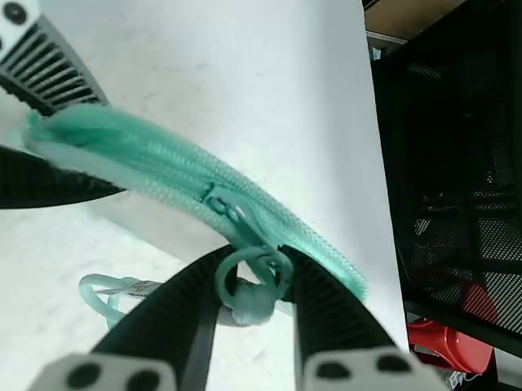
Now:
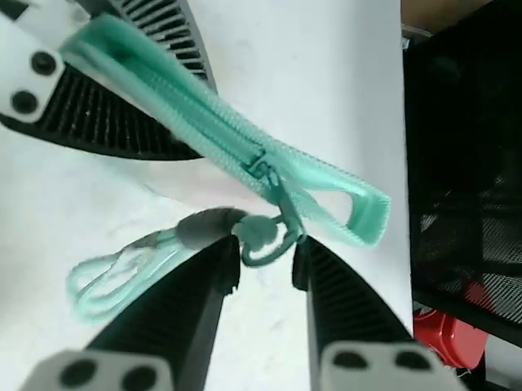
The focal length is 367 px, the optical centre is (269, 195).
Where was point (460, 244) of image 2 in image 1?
[457, 247]
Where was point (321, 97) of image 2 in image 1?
[295, 110]
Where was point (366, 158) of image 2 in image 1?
[349, 168]
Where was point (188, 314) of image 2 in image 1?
on the gripper
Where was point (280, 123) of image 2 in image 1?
[253, 143]
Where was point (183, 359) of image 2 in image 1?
on the gripper
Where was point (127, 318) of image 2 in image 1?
on the gripper
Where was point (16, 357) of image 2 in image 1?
out of view
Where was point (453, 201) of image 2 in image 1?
[445, 203]
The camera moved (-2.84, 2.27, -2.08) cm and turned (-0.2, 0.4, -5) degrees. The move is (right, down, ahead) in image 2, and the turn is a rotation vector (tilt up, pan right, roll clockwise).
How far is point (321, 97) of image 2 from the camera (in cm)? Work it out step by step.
Match in image 1: (295, 110)
Lens distortion: small
With the camera's turn undone = (295, 110) rotated by (0.2, -0.4, 5) degrees = (300, 111)
Disparity in x = 300 - 321 = -21 px
Pixels from centre = 300 - 269 = 31 px
Depth = (focal length · move right - pixels from centre · move ahead) / disparity = (367 · (-2.84) - 31 · (-2.08)) / (-21) = (-1042.28 - (-64.48)) / (-21) = -977.8 / (-21) = 46.6 cm
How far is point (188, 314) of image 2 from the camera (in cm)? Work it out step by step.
Match in image 1: it moves with the camera, so can't triangulate
Estimated depth ≈ 9.6 cm
